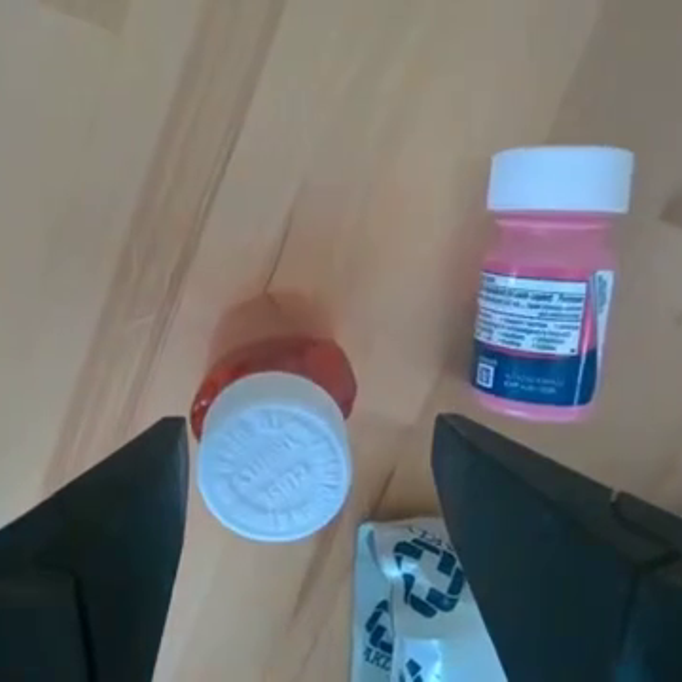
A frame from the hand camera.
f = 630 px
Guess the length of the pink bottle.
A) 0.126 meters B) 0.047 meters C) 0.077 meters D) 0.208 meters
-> C
